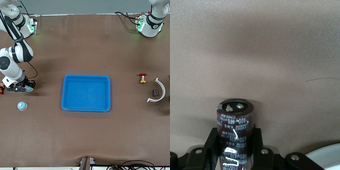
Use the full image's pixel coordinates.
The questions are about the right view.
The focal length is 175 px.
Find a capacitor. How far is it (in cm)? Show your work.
Pixel: (234, 136)
Edge pixels: (219, 139), (252, 137)
Size in pixels = √((252 − 219)² + (139 − 137)²) = 33 px
Physical size ≈ 2.7 cm
Distance from the camera = focal length × physical size ÷ size in pixels = 175 × 2.7 ÷ 33 = 14.3 cm
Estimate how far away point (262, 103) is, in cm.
15.4
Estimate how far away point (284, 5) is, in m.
0.13
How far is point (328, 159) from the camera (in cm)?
15.0
